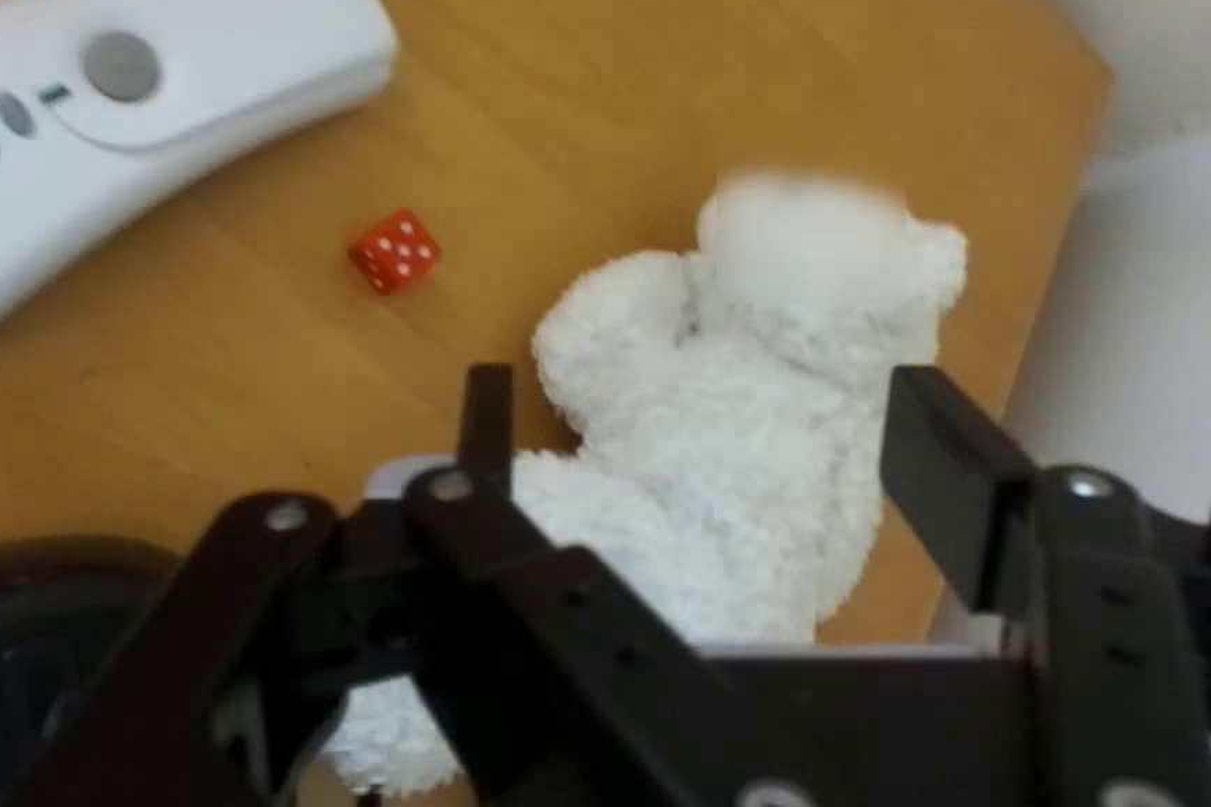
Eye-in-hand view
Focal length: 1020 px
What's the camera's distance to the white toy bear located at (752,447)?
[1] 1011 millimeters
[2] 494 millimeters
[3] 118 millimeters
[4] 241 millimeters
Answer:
[4]
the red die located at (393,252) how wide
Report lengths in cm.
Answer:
1.9 centimeters
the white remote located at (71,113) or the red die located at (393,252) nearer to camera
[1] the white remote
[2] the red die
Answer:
[1]
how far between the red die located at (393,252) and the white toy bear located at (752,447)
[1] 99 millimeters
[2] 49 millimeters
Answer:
[1]
